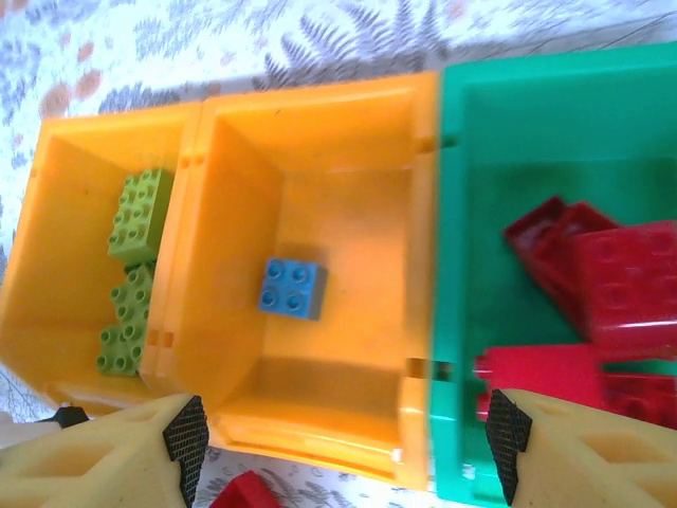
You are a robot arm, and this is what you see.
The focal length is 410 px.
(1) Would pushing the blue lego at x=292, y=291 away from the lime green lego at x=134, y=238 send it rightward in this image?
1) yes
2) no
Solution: 1)
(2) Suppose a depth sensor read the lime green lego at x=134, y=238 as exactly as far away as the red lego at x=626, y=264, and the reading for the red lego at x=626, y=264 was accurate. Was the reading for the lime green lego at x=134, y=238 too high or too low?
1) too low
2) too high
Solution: 1)
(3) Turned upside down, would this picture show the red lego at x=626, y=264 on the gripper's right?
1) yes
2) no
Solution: 2)
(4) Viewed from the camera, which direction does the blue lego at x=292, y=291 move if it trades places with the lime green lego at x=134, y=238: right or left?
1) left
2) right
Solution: 1)
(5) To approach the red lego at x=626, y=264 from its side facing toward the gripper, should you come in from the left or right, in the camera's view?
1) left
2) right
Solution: 1)
